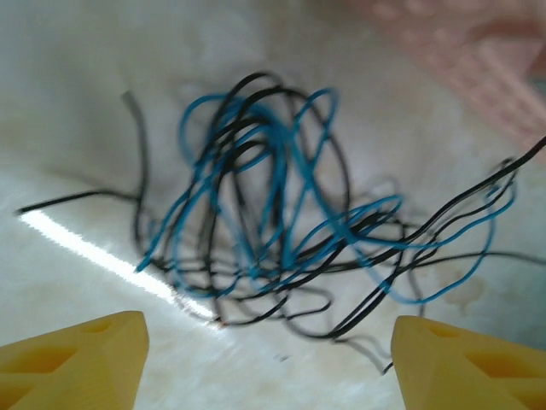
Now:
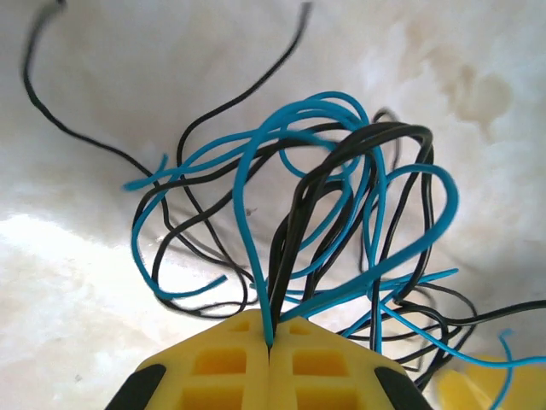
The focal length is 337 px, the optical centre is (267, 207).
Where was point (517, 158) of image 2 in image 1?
[480, 326]
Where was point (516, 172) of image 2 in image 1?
hidden
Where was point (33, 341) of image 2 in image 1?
out of view
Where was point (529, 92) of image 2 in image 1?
[498, 286]
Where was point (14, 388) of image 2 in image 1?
out of view
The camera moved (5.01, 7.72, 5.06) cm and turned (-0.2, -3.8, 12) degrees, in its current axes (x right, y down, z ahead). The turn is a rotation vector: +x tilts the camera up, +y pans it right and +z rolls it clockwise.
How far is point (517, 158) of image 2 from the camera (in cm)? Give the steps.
Match in image 1: (480, 326)
Lens distortion: small
Corrected for the turn = (480, 326) rotated by (0.2, 3.8, -12) degrees = (534, 279)
Shift in y = 279 − 158 = 121 px
Pixels from centre = 279 − 207 = 72 px
Depth = (focal length × move down − pixels from centre × move ahead) ÷ shift = (337 × 7.72 − 72 × 5.06) ÷ 121 = (2601.64 − 364.32) ÷ 121 = 2237.32 ÷ 121 = 18.5 cm
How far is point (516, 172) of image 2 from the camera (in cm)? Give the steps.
Match in image 1: hidden, so can't triangulate
Depth ≈ 18.6 cm
